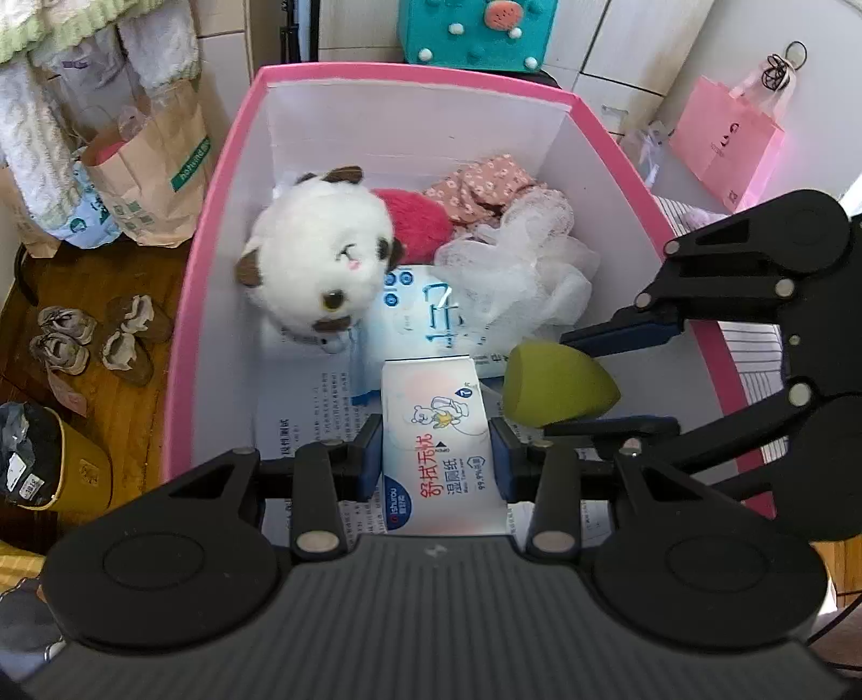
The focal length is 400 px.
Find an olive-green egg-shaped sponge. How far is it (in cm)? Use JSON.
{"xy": [552, 382], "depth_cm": 16.2}
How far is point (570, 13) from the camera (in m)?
0.714
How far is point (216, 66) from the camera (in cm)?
76.2
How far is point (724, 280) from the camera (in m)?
0.120
